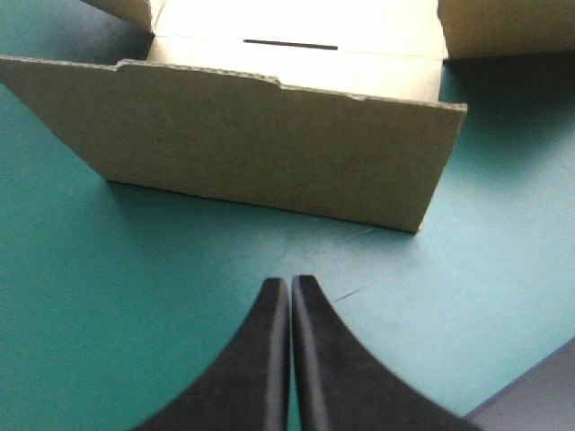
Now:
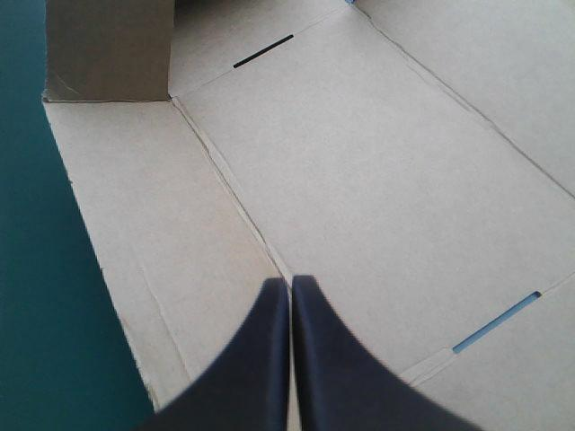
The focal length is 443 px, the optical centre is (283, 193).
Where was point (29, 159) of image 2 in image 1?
out of view
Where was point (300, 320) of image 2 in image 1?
on the gripper
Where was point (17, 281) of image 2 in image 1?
out of view
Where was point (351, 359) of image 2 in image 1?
on the gripper
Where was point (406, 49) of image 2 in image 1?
out of view
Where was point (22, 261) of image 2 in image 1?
out of view
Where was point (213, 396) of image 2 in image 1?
on the gripper
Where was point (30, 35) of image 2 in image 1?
out of view
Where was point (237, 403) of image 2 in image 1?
on the gripper
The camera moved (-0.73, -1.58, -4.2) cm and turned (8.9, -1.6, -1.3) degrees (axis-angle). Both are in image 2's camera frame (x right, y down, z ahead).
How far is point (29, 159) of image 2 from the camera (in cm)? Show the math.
Same point in image 1: out of view, so can't triangulate
Depth ≈ 34.7 cm
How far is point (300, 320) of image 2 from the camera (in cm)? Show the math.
Same point in image 1: it moves with the camera, so can't triangulate
Depth ≈ 9.2 cm
